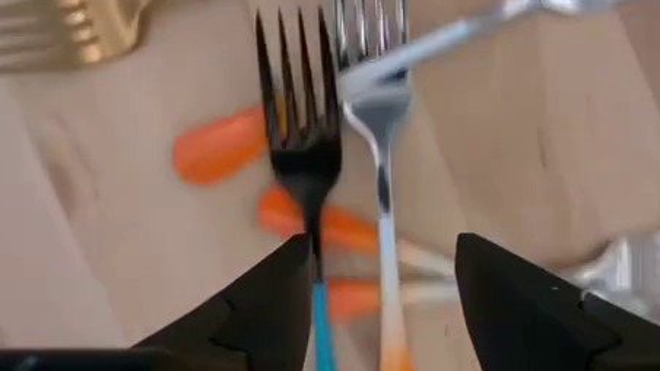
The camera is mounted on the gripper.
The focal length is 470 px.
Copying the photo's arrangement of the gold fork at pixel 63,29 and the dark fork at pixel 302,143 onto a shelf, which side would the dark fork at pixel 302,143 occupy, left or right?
right

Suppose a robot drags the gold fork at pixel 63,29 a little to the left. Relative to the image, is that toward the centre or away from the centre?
away from the centre

